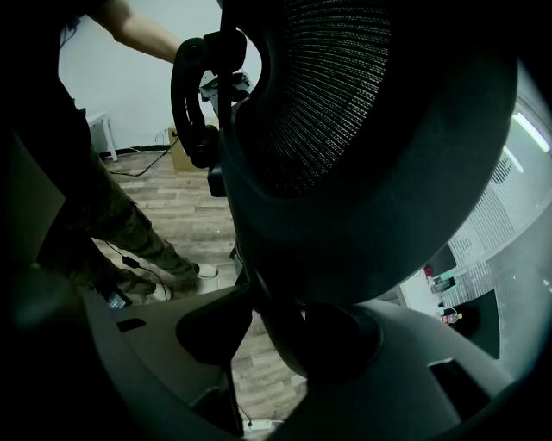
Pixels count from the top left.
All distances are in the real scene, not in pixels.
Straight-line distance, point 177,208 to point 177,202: 7.9 cm.
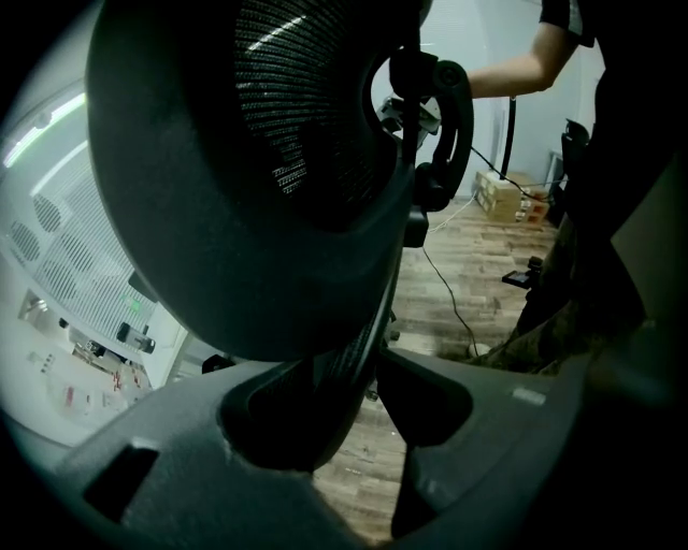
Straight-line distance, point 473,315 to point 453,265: 41.8 cm.
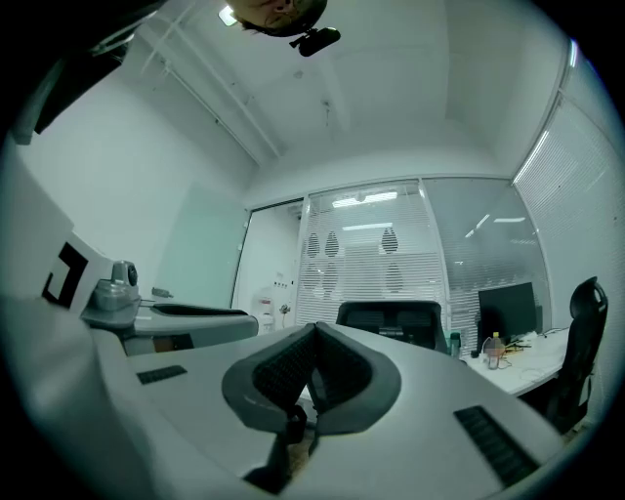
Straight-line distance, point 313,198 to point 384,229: 87.0 cm.
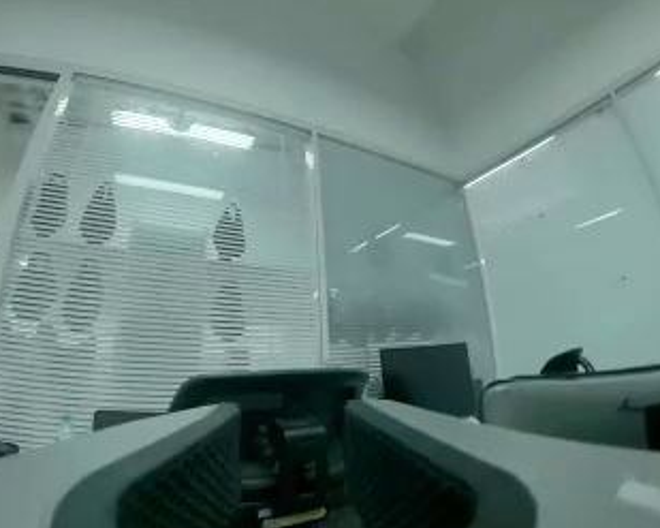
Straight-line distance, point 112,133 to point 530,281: 234.4 cm.
